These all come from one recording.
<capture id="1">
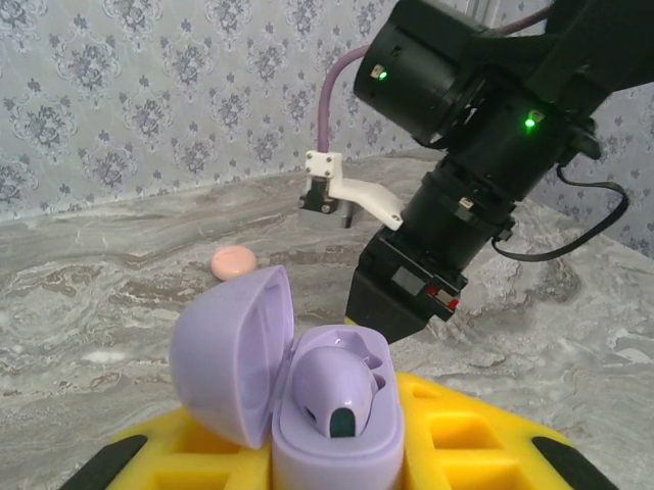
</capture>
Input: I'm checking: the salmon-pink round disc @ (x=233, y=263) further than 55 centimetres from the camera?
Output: Nope
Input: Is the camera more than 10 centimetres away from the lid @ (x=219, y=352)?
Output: Nope
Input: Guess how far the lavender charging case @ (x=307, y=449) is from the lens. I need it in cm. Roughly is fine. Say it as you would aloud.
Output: Five centimetres
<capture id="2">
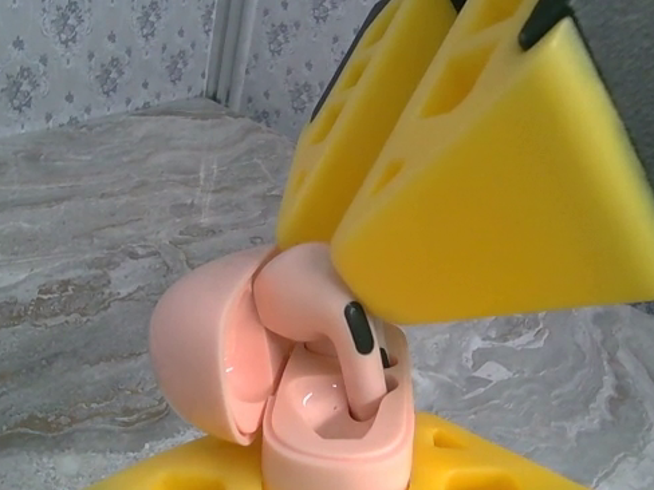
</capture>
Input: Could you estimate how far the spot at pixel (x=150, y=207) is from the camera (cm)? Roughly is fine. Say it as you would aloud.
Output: Forty-nine centimetres
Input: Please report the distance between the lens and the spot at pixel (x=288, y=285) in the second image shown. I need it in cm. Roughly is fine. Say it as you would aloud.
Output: Seven centimetres
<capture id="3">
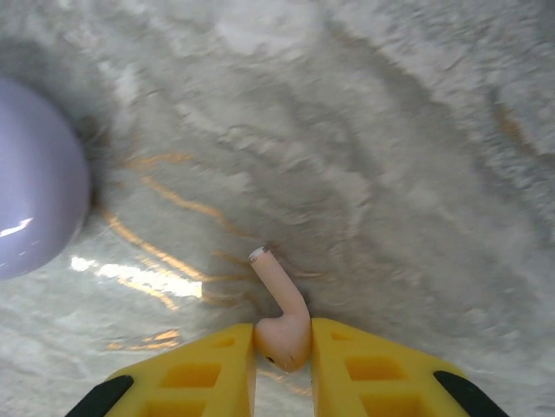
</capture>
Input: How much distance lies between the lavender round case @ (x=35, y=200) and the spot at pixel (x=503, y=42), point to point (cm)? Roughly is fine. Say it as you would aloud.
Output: Eleven centimetres
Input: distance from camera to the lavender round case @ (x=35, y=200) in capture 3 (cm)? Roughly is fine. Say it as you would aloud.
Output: Seven centimetres
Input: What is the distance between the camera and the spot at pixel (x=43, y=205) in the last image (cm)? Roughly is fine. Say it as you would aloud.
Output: Seven centimetres
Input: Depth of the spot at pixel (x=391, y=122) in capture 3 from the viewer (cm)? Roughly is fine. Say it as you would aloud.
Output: Eight centimetres
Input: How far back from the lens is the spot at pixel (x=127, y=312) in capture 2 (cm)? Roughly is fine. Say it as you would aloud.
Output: Thirty-seven centimetres
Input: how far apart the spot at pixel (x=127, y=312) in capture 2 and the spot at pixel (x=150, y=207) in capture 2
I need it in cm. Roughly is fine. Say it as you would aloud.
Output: Fourteen centimetres
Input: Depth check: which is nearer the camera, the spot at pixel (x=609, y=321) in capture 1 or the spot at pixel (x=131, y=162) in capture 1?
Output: The spot at pixel (x=609, y=321) in capture 1
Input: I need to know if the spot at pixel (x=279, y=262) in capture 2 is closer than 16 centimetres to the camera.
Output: Yep
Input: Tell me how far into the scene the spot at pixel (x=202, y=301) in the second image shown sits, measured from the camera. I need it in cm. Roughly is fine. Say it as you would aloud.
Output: Seven centimetres
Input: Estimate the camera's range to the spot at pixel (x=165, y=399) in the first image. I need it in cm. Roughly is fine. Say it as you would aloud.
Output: Thirty-one centimetres
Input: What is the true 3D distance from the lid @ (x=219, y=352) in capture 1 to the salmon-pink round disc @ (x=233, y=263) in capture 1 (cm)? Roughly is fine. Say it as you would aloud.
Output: Thirty-eight centimetres
